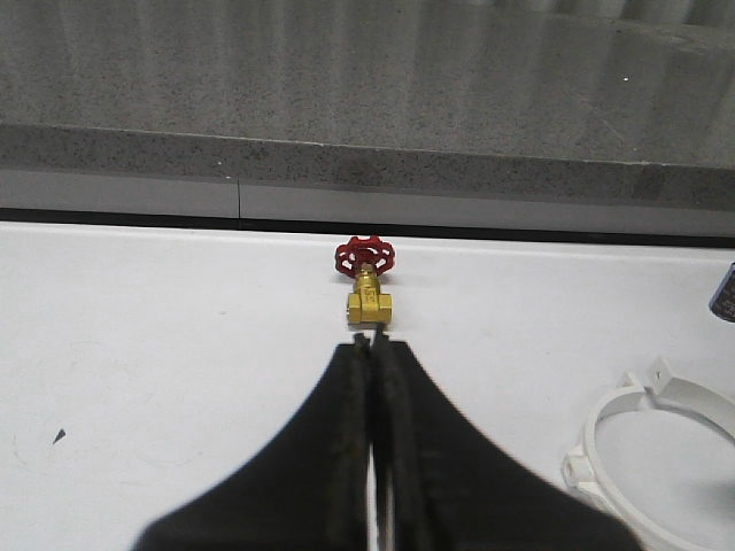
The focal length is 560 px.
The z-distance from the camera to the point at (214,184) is 51.9 cm.
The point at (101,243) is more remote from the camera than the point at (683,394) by 9.8 cm.
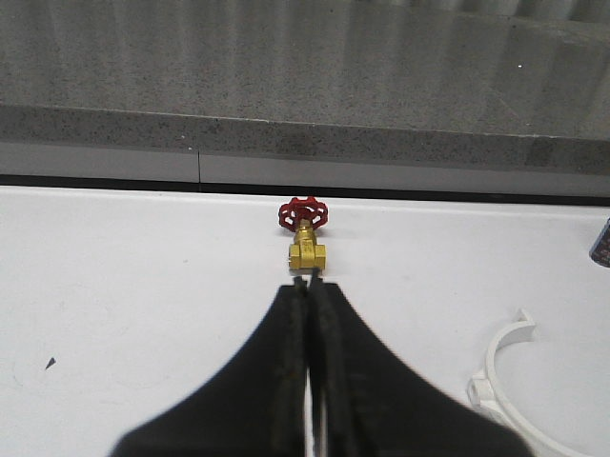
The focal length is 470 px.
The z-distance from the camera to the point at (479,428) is 6.0 cm.
